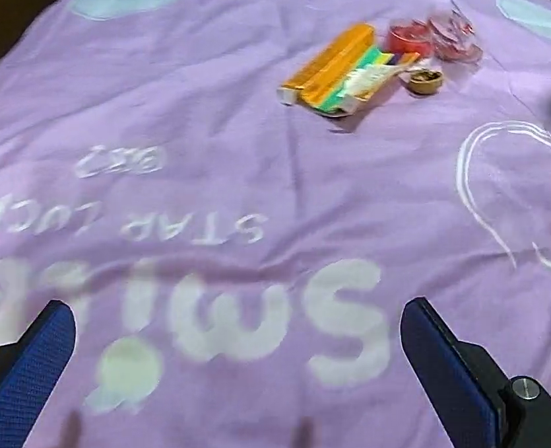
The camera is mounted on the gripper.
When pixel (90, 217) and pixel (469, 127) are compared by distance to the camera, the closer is pixel (90, 217).
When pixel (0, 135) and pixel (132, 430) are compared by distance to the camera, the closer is pixel (132, 430).
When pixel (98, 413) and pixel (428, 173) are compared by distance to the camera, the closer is pixel (98, 413).
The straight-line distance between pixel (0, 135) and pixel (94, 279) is 17 cm.
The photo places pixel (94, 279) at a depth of 20 cm.
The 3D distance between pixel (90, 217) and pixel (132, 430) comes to 13 cm.
